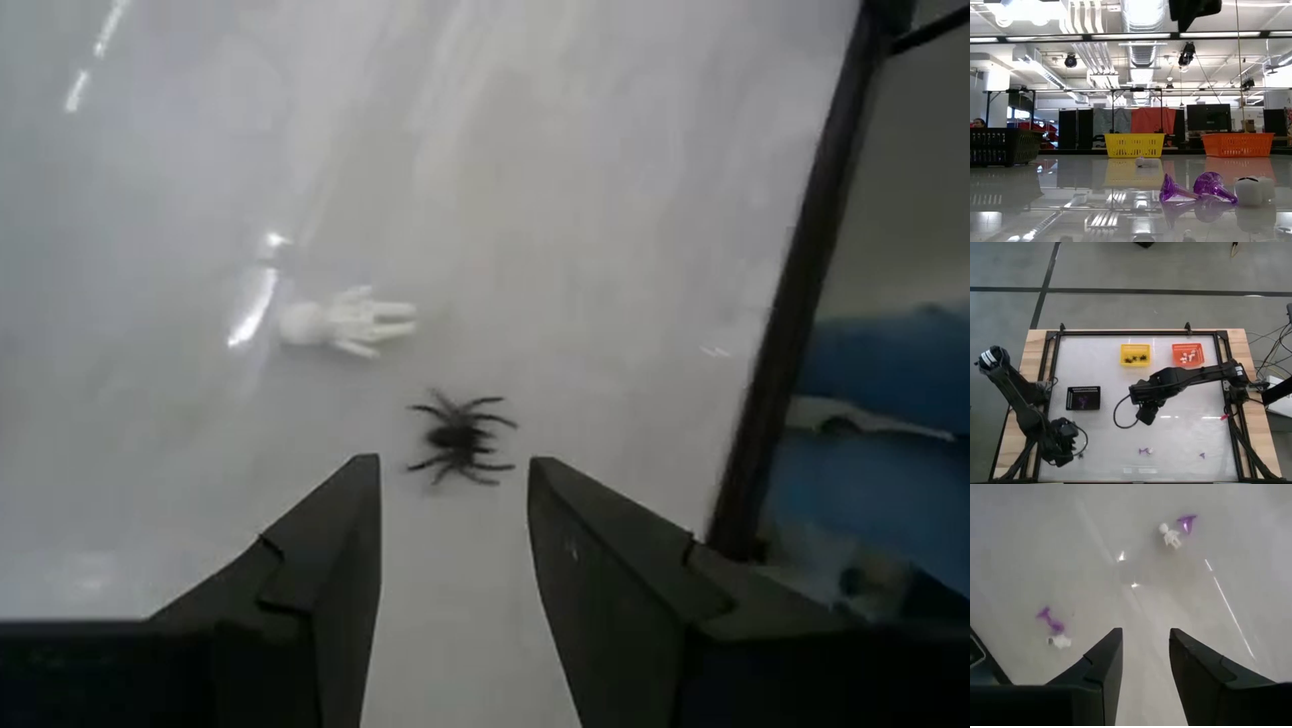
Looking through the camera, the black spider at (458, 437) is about 19.2 centimetres away.
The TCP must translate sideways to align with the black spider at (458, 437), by 0.8 centimetres to the right.
